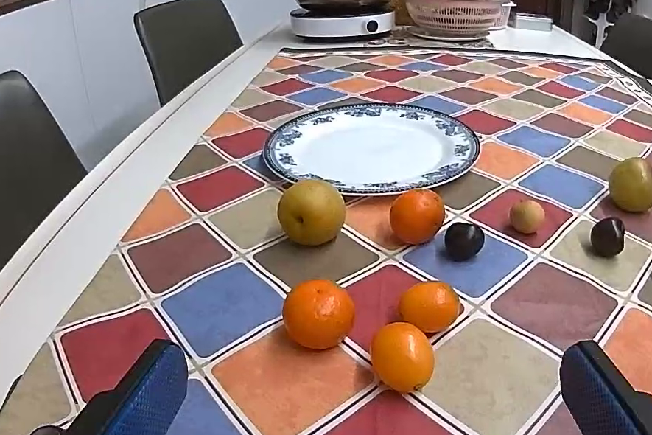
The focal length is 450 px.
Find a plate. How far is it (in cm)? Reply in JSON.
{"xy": [364, 148], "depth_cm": 46.8}
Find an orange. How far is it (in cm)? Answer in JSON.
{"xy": [319, 311], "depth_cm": 23.6}
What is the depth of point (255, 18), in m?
2.02
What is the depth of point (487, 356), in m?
0.24
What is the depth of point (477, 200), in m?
0.38
